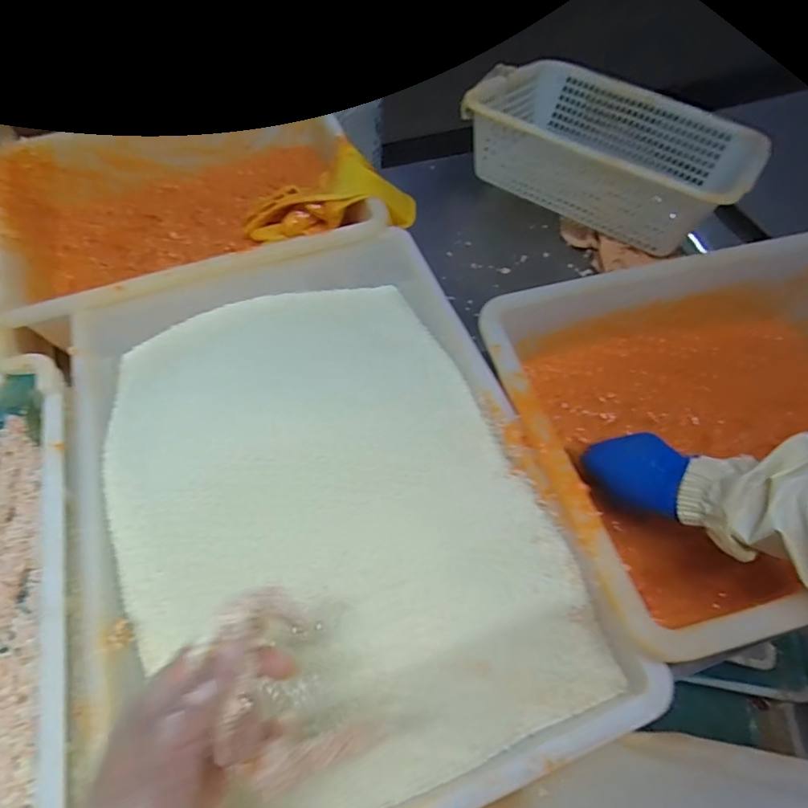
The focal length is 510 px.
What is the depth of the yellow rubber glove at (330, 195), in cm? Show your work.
Opposite edges: (246, 223), (416, 206)
Actual size ≈ 25.4 cm
Size in pixels = √((416 − 246)² + (223 − 206)²) = 171 px
Depth = focal length × actual size / size in pixels = 510 × 25.4 / 171 = 75.8 cm
